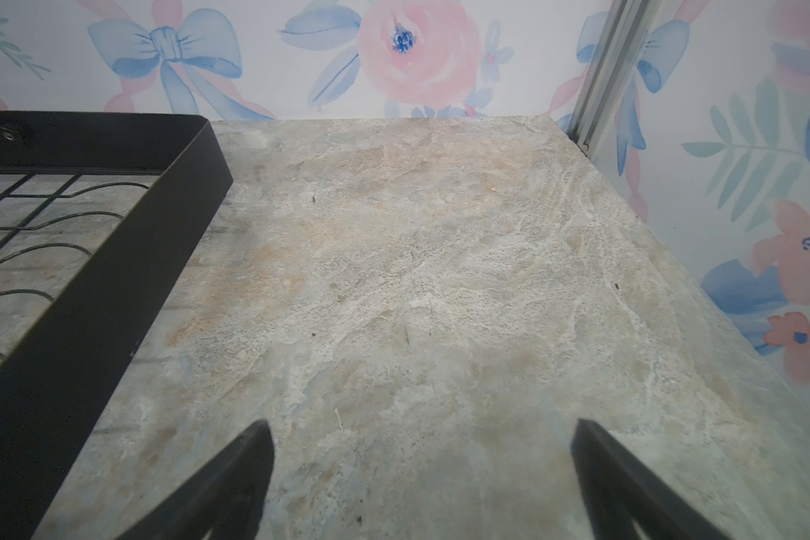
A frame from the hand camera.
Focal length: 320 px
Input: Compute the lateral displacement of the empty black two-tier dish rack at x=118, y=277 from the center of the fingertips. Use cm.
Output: left 15.7 cm
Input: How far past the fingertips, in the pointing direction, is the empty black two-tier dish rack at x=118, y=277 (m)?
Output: 0.083 m
